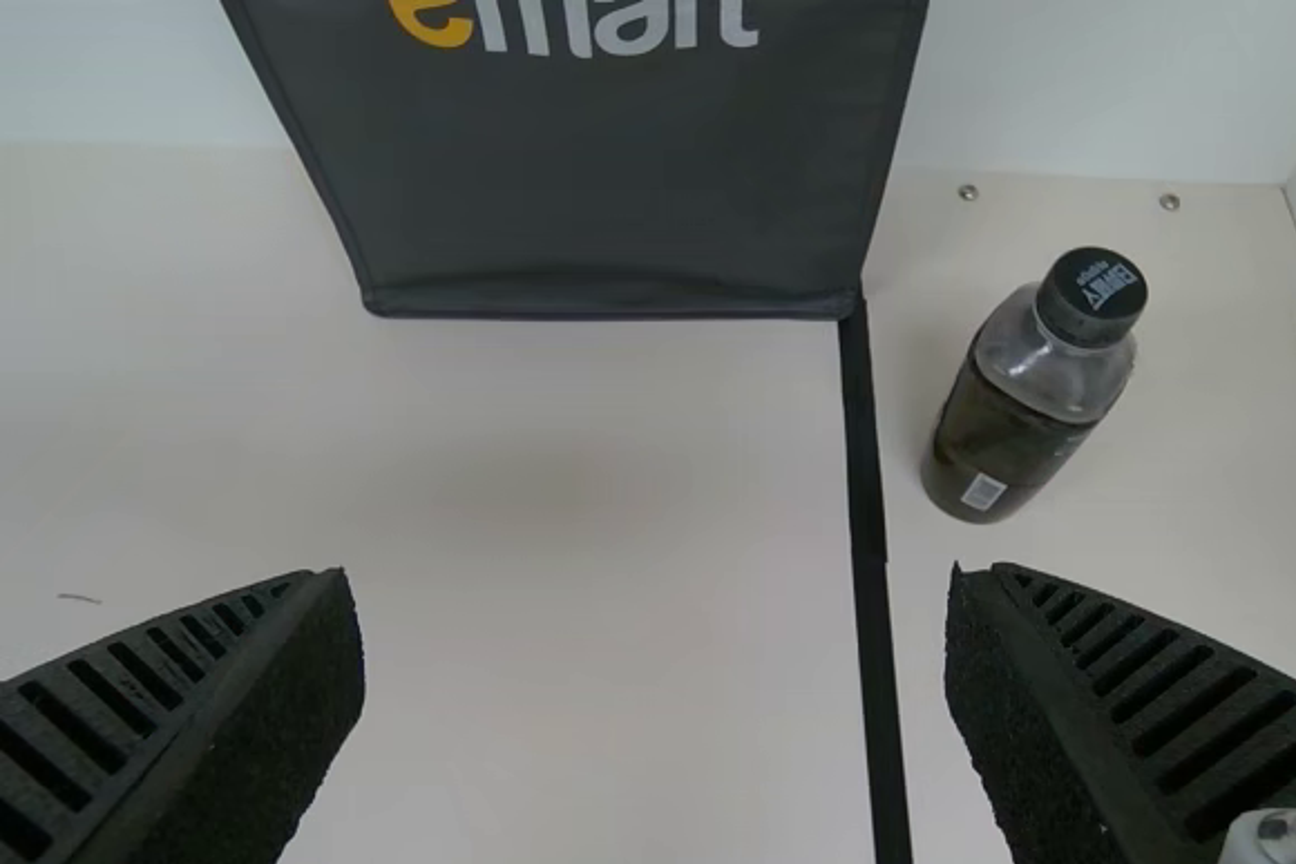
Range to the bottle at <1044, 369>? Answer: 36.8cm.
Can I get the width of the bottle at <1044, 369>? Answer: 6.5cm.
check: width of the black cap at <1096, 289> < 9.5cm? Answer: Yep.
